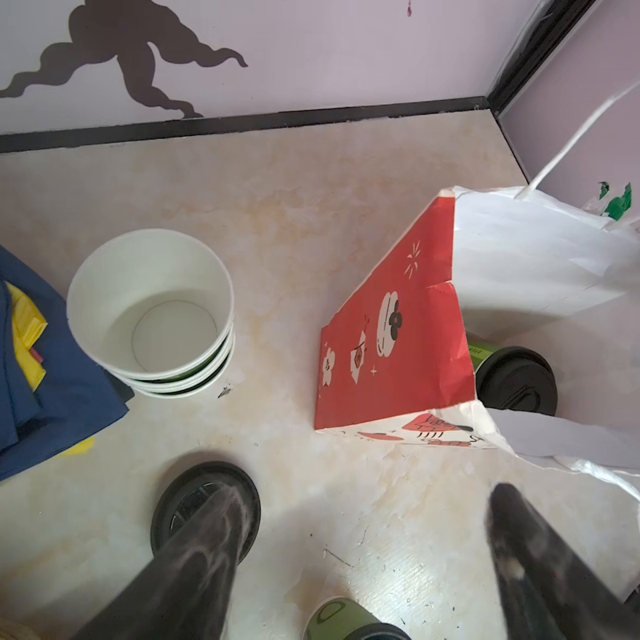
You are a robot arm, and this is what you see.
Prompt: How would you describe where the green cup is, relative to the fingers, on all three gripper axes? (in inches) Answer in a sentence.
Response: Relative to the jaws and in their own frame, the green cup is 0.6in to the left, 9.9in down and 3.5in forward.

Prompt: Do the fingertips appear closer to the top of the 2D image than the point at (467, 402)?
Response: No.

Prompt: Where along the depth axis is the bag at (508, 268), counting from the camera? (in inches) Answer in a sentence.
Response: The camera is separated from the bag by 11.4in.

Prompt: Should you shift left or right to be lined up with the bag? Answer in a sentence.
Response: Aligning the TCP with the bag requires a shift to the right.

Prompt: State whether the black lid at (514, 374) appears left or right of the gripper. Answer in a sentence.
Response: To grasp the black lid at (514, 374), the jaws have to slide right.

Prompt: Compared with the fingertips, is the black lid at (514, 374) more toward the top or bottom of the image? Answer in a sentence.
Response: The black lid at (514, 374) is closer to the top edge than the fingertips.

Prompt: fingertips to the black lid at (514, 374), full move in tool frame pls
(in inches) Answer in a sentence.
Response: The fingertips will meet the black lid at (514, 374) after a gripper-frame move of 5.4in to the right, 4.1in down and 7.6in forward.

